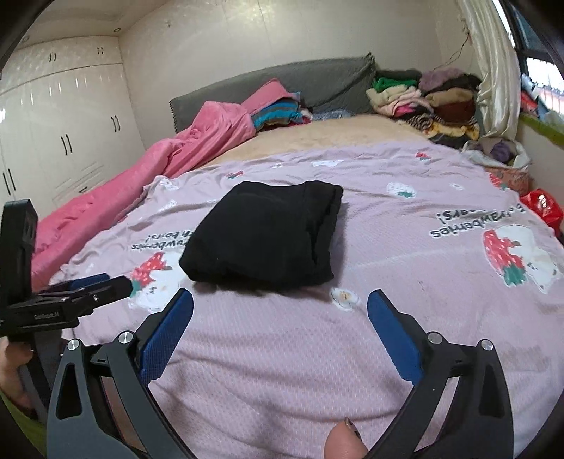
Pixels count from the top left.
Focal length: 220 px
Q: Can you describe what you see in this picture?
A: A bedroom with a black garment lying on a bed with a strawberry-patterned cover, a pink blanket along one side, a pile of folded clothes near the headboard, and white wardrobes behind.
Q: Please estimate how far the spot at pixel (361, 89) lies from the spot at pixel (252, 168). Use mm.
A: The estimated distance from the spot at pixel (252, 168) to the spot at pixel (361, 89) is 1649 millimetres.
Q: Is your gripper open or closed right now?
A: Open
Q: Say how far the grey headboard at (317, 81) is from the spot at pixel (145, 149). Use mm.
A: Going straight from the grey headboard at (317, 81) to the spot at pixel (145, 149) covers 2387 millimetres.
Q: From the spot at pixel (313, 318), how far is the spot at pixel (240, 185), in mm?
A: The distance from the spot at pixel (313, 318) to the spot at pixel (240, 185) is 302 millimetres.
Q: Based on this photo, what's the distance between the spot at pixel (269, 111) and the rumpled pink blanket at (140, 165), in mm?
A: The estimated distance from the rumpled pink blanket at (140, 165) to the spot at pixel (269, 111) is 1128 millimetres.
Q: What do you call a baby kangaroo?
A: A joey
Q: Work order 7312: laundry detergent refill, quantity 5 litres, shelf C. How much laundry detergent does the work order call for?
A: 5 litres
